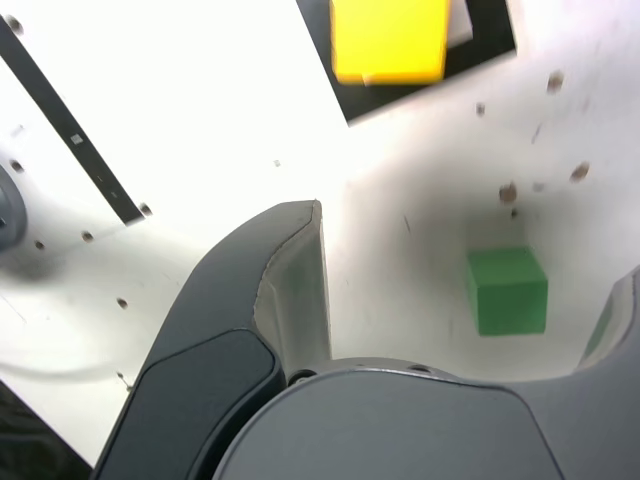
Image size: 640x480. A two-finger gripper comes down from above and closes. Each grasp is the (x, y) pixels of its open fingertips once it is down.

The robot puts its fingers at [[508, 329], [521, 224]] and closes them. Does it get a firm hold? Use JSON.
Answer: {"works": true}

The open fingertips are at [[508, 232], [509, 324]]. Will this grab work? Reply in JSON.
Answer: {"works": true}

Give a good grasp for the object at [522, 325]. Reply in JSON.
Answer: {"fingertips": [[451, 285], [550, 278]]}

